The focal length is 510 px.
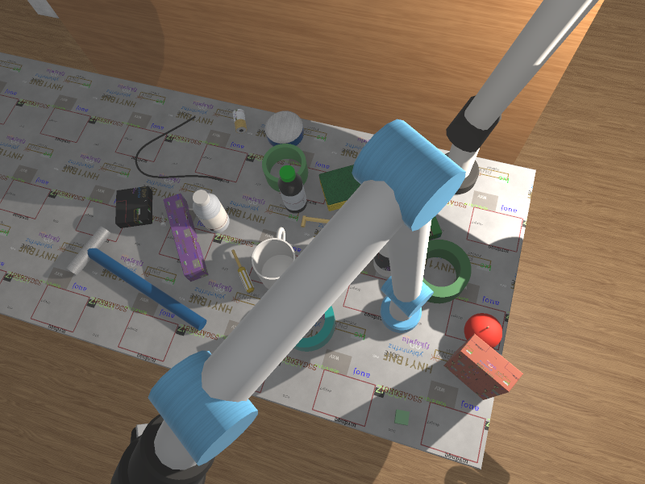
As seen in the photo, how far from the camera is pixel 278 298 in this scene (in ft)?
1.237

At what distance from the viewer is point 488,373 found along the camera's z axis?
0.768 m

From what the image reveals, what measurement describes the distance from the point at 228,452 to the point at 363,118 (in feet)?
3.690

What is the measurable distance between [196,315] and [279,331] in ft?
2.152

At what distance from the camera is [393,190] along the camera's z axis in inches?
14.51

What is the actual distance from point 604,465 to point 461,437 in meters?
0.927

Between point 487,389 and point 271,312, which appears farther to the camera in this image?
point 487,389

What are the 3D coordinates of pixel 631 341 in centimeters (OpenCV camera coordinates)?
(100.6, 32.4, 164.4)

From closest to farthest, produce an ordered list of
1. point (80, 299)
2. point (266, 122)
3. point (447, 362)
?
1. point (447, 362)
2. point (80, 299)
3. point (266, 122)

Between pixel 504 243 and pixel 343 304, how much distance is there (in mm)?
348

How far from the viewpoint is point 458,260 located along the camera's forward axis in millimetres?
967

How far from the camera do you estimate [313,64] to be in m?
1.326

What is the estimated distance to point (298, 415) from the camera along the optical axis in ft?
5.372

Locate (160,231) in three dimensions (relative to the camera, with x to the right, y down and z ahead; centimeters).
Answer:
(-34.7, -2.2, 108.6)

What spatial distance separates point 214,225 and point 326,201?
0.773 feet

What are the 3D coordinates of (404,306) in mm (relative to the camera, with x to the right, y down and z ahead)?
(131, 103, 809)

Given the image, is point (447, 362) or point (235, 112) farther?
point (235, 112)

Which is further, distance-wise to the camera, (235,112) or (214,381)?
(235,112)

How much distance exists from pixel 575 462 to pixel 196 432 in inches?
60.56

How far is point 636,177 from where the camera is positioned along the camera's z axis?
6.070ft

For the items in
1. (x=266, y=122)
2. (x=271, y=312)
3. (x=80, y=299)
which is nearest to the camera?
(x=271, y=312)

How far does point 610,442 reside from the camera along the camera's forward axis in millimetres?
1542

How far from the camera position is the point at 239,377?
37.6 cm
